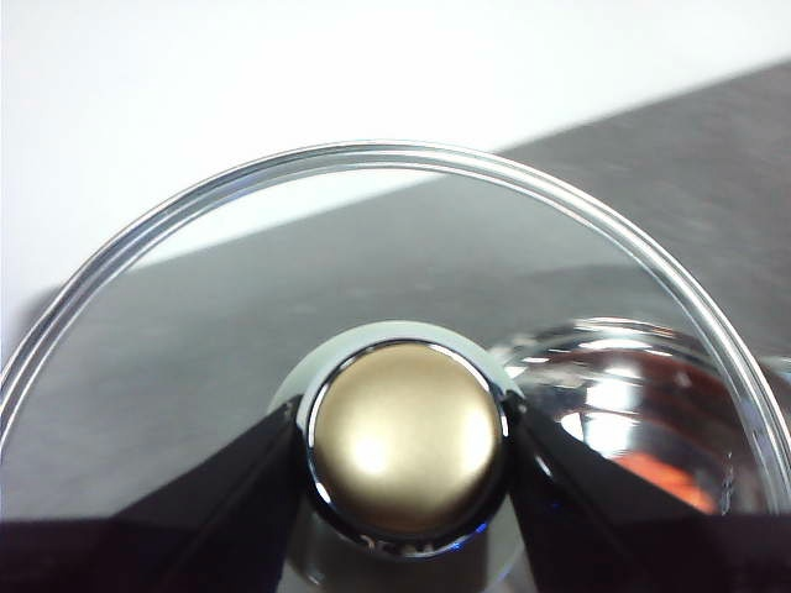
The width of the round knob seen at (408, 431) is 0.04 m.
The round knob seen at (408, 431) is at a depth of 0.10 m.
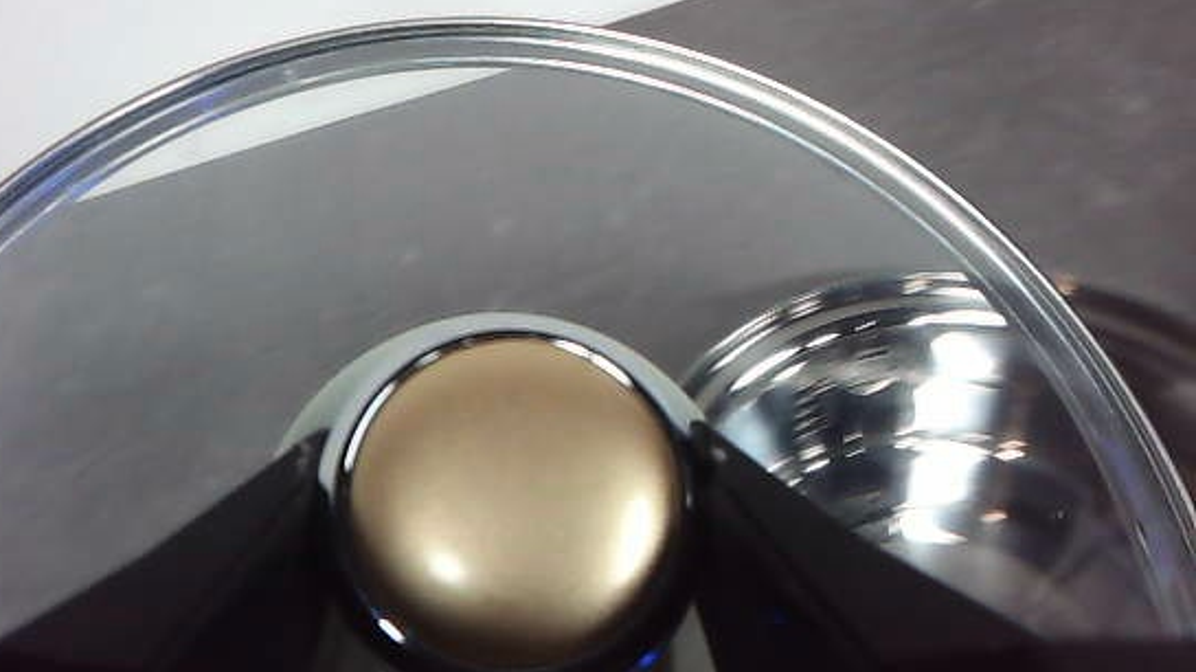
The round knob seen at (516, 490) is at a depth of 0.10 m.
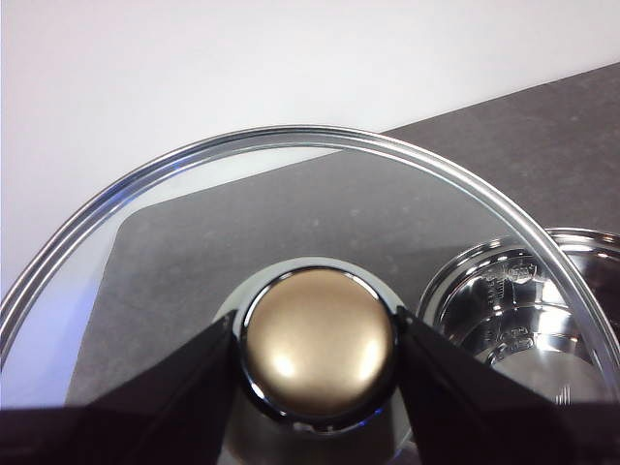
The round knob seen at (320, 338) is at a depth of 0.11 m.
